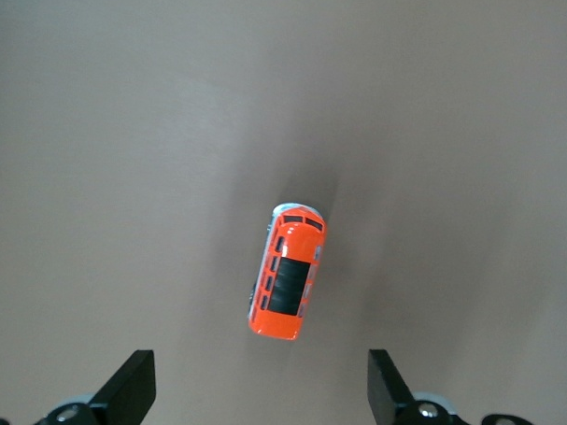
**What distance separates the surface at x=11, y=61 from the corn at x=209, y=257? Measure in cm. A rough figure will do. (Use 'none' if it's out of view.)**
none

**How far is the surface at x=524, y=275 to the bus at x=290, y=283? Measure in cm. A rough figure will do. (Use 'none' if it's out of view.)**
Looks like 27 cm.

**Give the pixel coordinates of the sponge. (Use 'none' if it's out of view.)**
none

